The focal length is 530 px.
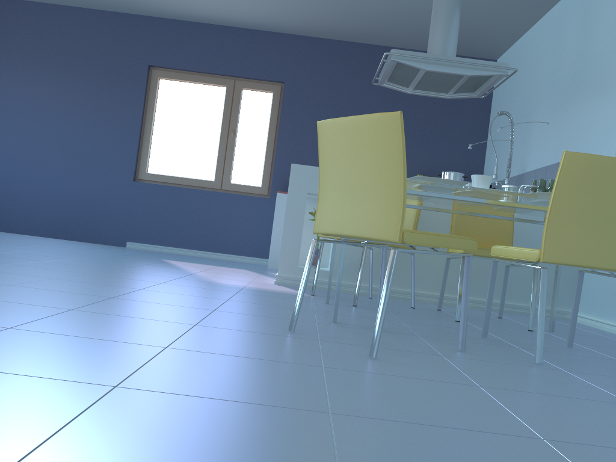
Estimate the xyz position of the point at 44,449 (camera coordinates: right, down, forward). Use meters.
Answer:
(-0.33, 0.28, 0.68)

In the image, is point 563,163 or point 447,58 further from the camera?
point 447,58

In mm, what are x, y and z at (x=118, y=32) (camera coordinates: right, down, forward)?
(-2034, -2137, 5735)

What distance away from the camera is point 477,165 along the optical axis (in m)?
5.74

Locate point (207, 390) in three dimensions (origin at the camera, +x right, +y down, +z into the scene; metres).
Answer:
(-0.19, 0.30, 1.01)

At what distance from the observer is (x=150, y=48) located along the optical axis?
573 centimetres

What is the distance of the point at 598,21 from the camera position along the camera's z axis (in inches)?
144

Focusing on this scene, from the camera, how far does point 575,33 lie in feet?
13.1

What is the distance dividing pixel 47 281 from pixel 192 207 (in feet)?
11.4

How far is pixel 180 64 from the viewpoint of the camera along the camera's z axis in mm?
5731

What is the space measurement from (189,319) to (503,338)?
4.28ft

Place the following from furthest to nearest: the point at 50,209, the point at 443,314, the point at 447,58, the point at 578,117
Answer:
the point at 50,209
the point at 578,117
the point at 447,58
the point at 443,314

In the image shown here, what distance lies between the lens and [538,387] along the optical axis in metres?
1.38

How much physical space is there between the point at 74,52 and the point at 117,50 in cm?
46

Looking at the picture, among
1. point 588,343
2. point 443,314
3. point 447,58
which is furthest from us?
point 447,58

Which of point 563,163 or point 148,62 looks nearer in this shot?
point 563,163

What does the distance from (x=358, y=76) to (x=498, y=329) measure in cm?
386

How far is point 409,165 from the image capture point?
18.8 ft

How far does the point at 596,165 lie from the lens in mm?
1723

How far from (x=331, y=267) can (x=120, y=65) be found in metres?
4.18

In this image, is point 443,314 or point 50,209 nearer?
point 443,314

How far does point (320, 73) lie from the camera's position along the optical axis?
5.74m

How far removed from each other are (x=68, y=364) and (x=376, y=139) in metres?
0.99
